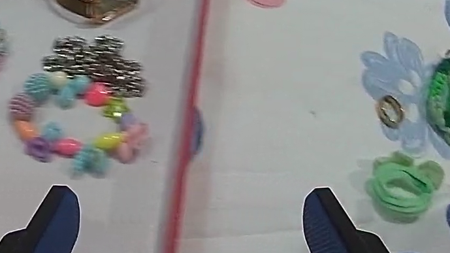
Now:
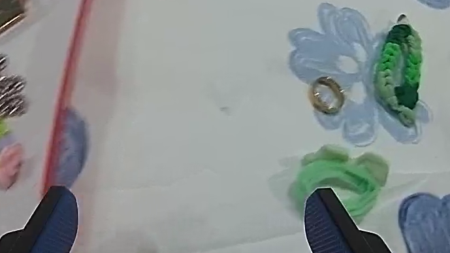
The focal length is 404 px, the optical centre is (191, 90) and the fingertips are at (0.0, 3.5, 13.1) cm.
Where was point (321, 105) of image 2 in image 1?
[386, 118]
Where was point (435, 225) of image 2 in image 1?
out of view
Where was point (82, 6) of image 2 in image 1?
[201, 7]
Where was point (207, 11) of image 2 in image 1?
[295, 27]
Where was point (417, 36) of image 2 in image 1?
out of view
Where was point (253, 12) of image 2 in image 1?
[333, 32]
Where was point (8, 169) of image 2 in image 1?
[133, 145]
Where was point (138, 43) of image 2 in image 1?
[241, 46]
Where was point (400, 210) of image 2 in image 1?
[447, 213]
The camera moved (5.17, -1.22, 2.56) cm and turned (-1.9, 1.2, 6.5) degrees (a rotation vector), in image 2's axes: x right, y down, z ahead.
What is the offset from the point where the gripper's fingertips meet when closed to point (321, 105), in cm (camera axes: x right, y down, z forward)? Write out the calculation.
Match in image 1: (386, 118)
Lens distortion: too large to triangulate
Depth: about 22.8 cm
Right of the camera: about 7.7 cm
Down from the camera: about 0.9 cm
From the fingertips = (right, down, depth) - fingertips = (7.7, 0.9, 22.8) - (0.0, 3.5, 13.1) = (7.7, -2.6, 9.7) cm
Between the fingers? no
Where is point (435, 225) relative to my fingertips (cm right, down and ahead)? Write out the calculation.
Match in image 1: out of view, so can't triangulate
Depth: about 17.2 cm
Right of the camera: about 12.6 cm
Down from the camera: about 7.0 cm
From the fingertips = (right, down, depth) - fingertips = (12.6, 7.0, 17.2) - (0.0, 3.5, 13.1) = (12.6, 3.5, 4.1) cm
Between the fingers? no
